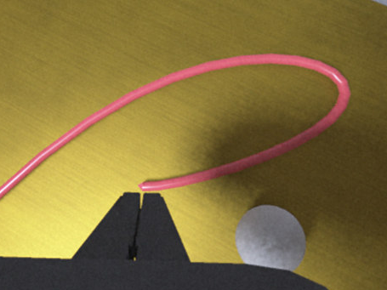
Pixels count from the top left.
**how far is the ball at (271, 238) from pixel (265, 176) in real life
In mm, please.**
52

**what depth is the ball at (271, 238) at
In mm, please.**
184

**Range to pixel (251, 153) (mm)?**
228

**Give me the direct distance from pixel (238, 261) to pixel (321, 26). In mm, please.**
172

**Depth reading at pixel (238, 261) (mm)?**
222

